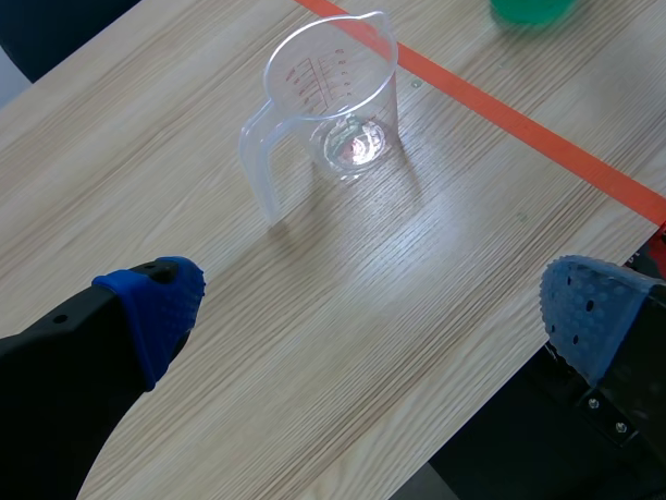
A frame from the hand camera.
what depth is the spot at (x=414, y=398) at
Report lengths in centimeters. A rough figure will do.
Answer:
Approx. 27cm
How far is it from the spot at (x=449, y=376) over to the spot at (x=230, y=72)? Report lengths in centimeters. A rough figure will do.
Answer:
Approx. 36cm
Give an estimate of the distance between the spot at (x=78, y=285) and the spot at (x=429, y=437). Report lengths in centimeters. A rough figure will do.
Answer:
Approx. 31cm
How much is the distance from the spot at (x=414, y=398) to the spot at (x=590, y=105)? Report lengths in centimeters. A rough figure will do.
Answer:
Approx. 26cm
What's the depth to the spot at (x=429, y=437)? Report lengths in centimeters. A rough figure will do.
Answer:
Approx. 25cm
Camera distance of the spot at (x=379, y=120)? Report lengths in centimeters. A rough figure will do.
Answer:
Approx. 30cm
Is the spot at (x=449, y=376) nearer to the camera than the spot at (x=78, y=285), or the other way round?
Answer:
The spot at (x=449, y=376)
